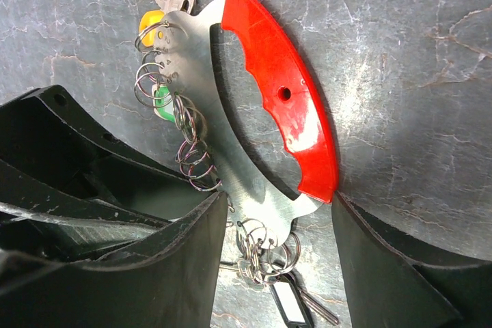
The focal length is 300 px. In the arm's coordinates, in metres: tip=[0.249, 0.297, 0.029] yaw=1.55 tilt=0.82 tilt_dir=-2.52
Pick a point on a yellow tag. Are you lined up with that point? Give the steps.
Yellow tag: at (152, 17)
Going straight down, the gripper lands at: (295, 190)
Gap right in the picture: about -0.101 m
Gap up in the picture: about 0.099 m
Picture right, in the arm's axes = (cos(yaw), sin(yaw)) = (cos(1.55), sin(1.55)) = (0.021, 1.000)
Picture up, in the arm's axes = (-sin(yaw), cos(yaw)) = (-1.000, 0.021)
Move = gap right * picture right + gap up * picture up = -0.101 * (0.021, 1.000) + 0.099 * (-1.000, 0.021) = (-0.101, -0.099) m
Target = tip + move = (0.249, 0.297) + (-0.101, -0.099) = (0.148, 0.198) m
Length of the move = sqrt((-0.101)^2 + (-0.099)^2) = 0.141 m
Lined up (within 0.02 m)? 0.141 >= 0.02, so no
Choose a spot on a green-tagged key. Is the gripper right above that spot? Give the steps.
Green-tagged key: at (164, 111)
Going straight down, the gripper lands at: (295, 190)
Gap right in the picture: about -0.101 m
Gap up in the picture: about 0.040 m
Picture right, in the arm's axes = (cos(yaw), sin(yaw)) = (cos(1.55), sin(1.55)) = (0.021, 1.000)
Picture up, in the arm's axes = (-sin(yaw), cos(yaw)) = (-1.000, 0.021)
Move = gap right * picture right + gap up * picture up = -0.101 * (0.021, 1.000) + 0.040 * (-1.000, 0.021) = (-0.042, -0.100) m
Target = tip + move = (0.249, 0.297) + (-0.042, -0.100) = (0.207, 0.197) m
Length of the move = sqrt((-0.042)^2 + (-0.100)^2) = 0.108 m
Lined up (within 0.02 m)? 0.108 >= 0.02, so no
